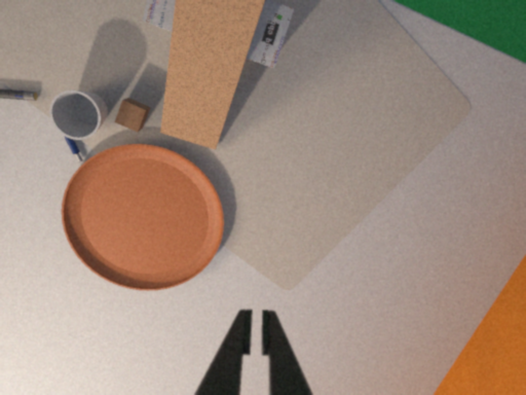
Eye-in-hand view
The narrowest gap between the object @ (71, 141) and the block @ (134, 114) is 63 mm.
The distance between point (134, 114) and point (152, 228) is 155 mm.
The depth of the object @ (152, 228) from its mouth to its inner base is 11 mm.
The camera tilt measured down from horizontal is 70 deg.
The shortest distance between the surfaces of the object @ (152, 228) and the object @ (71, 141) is 7 mm.
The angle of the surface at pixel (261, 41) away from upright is 90 deg.
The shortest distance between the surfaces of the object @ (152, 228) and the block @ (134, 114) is 17 mm.
